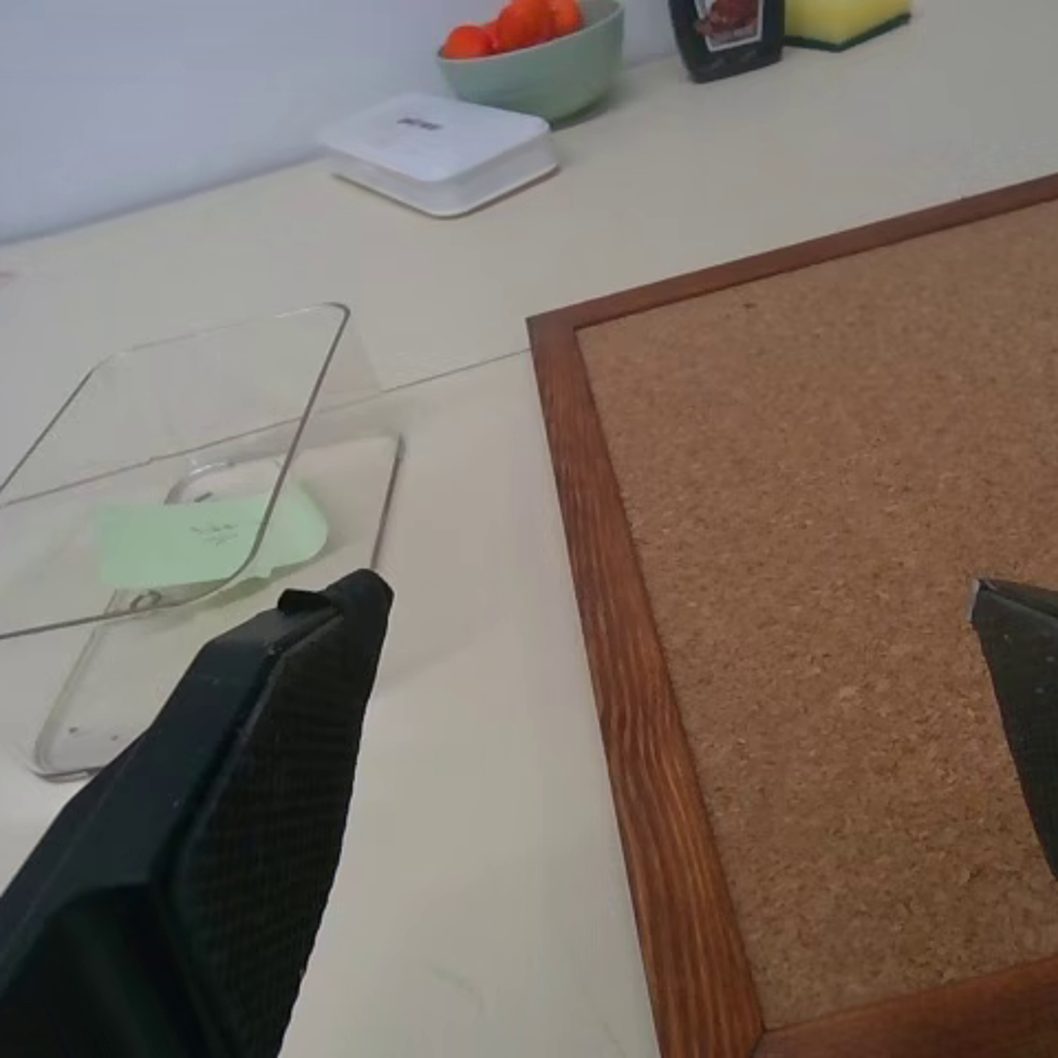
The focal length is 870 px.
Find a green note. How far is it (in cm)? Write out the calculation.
Pixel: (155, 545)
Edge pixels: (99, 551), (327, 524)
Size in pixels = √((327 - 99)² + (551 - 524)²) = 230 px
Actual size ≈ 7.4 cm
Distance = focal length × actual size / size in pixels = 870 × 7.4 / 230 = 28.0 cm
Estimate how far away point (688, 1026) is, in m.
0.144
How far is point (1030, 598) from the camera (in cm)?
9.0
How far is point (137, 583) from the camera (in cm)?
27.3
